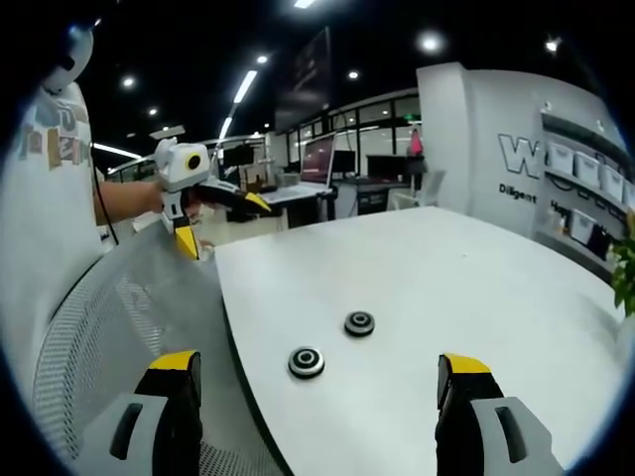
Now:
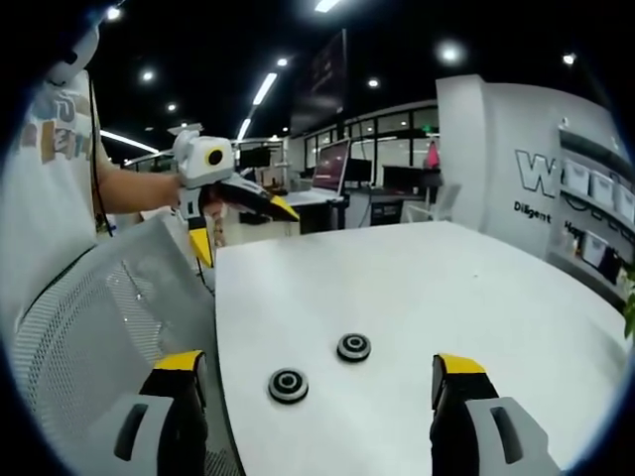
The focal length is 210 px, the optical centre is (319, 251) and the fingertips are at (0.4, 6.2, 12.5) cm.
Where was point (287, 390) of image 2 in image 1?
[306, 365]
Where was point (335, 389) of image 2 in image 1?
[346, 364]
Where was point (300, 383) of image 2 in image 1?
[317, 358]
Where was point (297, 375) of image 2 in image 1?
[314, 352]
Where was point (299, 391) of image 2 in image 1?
[317, 366]
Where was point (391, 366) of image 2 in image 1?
[394, 339]
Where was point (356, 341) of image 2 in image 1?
[361, 318]
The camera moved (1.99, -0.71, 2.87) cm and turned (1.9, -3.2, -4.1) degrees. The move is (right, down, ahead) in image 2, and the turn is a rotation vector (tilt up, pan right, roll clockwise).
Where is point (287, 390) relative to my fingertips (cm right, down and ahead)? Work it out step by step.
Match in image 1: (306, 365)
Lens distortion: too large to triangulate
Estimated depth ≈ 17.9 cm
Right of the camera ≈ -3.3 cm
Down from the camera ≈ 14.2 cm
Offset = (right, down, depth) - fingertips = (-3.3, 14.2, 17.9) - (0.4, 6.2, 12.5) = (-3.7, 8.0, 5.4) cm
Between the fingers? no
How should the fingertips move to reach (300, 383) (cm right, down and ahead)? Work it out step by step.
Match in image 1: (317, 358)
Lens distortion: too large to triangulate
Estimated depth ≈ 18.9 cm
Right of the camera ≈ -2.1 cm
Down from the camera ≈ 13.8 cm
Offset = (right, down, depth) - fingertips = (-2.1, 13.8, 18.9) - (0.4, 6.2, 12.5) = (-2.5, 7.6, 6.4) cm
Between the fingers? no
